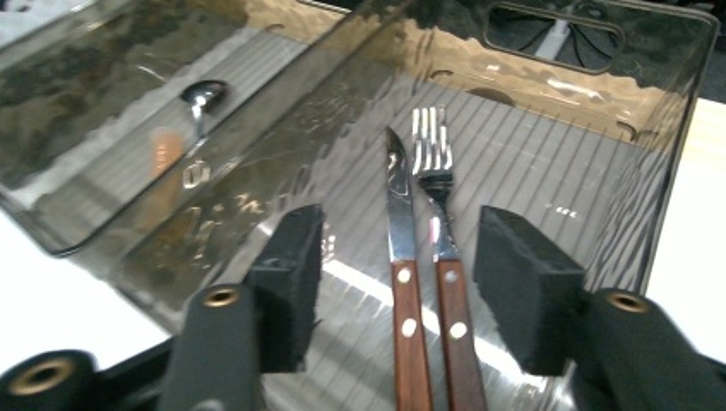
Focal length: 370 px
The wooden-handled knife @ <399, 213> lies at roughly 21.8 cm from the camera.
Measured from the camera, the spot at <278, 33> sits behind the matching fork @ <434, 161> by 11.1 cm.
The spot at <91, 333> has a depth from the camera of 19.8 cm.
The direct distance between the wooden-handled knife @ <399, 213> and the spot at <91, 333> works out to 18.0 cm.
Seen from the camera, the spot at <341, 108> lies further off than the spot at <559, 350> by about 15.8 cm.
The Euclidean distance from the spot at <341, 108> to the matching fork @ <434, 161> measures 6.8 cm.
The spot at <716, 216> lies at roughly 20.0 cm from the camera.
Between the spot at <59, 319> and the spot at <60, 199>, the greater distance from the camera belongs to the spot at <60, 199>.
